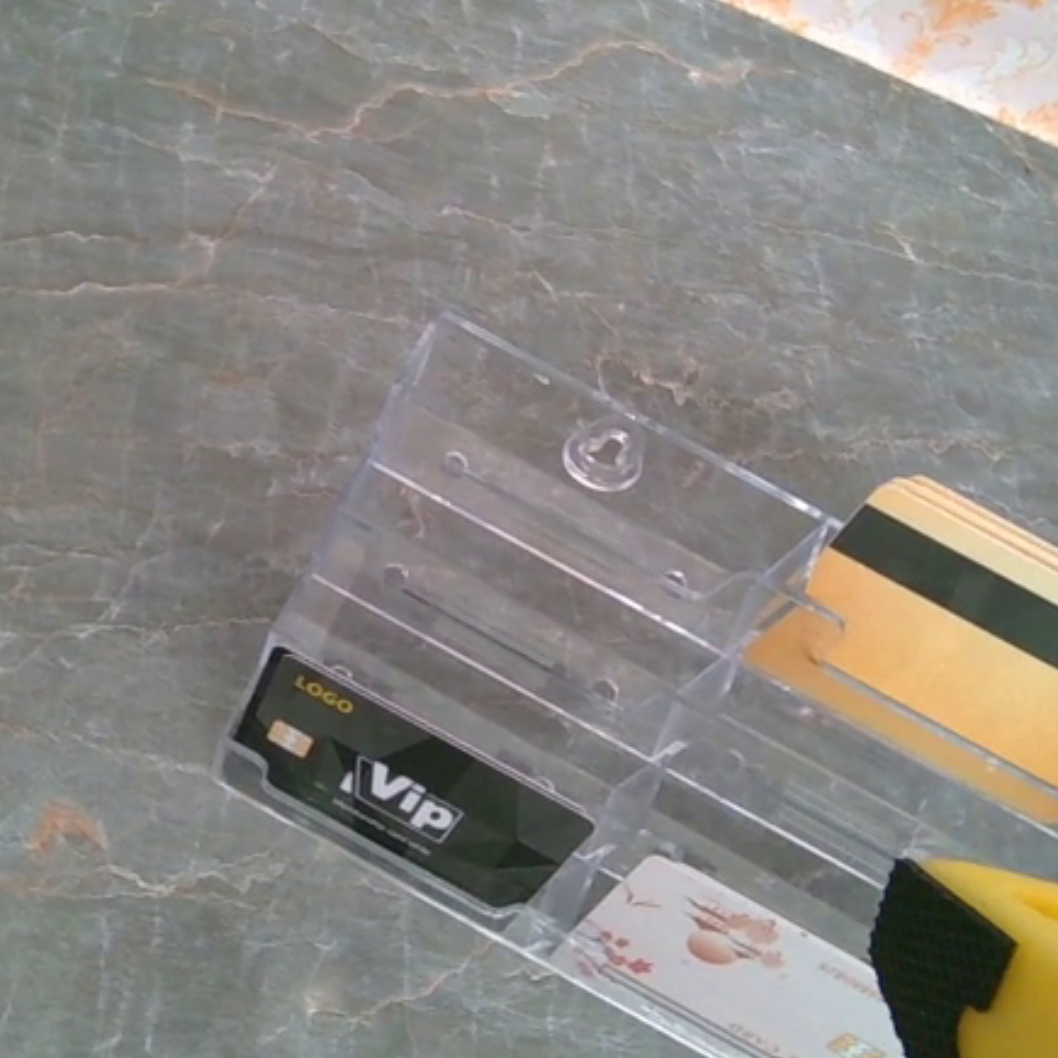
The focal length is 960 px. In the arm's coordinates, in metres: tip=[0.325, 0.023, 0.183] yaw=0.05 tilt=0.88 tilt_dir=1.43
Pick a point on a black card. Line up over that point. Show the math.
Black card: pixel (346, 755)
Where the gripper would land: (271, 942)
Gap right in the image ≈ 0.014 m
Gap up in the image ≈ 0.043 m
Image right, in the arm's axes = (cos(yaw), sin(yaw)) = (cos(0.05), sin(0.05)) = (0.999, 0.050)
Image up, in the arm's axes = (-sin(yaw), cos(yaw)) = (-0.050, 0.999)
Move = gap right * image right + gap up * image up = 0.014 * (0.999, 0.050) + 0.043 * (-0.050, 0.999) = (0.012, 0.044) m
Goal = tip + move = (0.325, 0.023) + (0.012, 0.044) = (0.337, 0.067) m
Length of the move = sqrt(0.012^2 + 0.044^2) = 0.046 m
Lined up before moving (within 0.02 m)? 0.046 >= 0.02, so no
